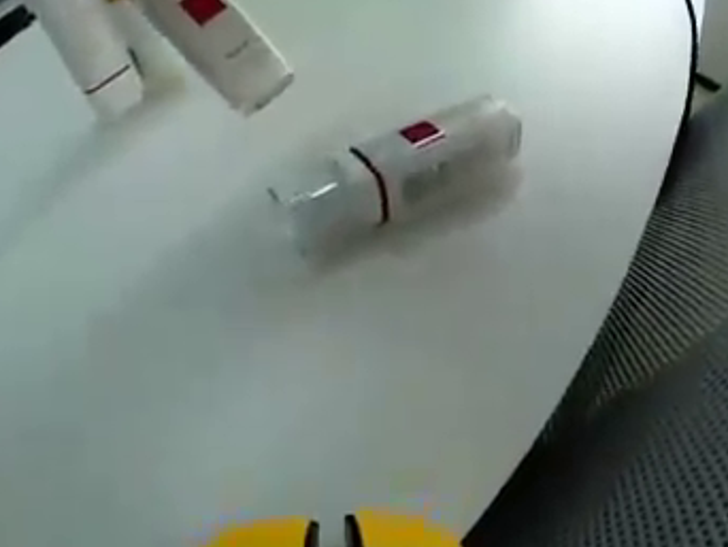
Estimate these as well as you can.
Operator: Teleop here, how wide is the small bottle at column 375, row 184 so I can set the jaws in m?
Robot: 0.036 m
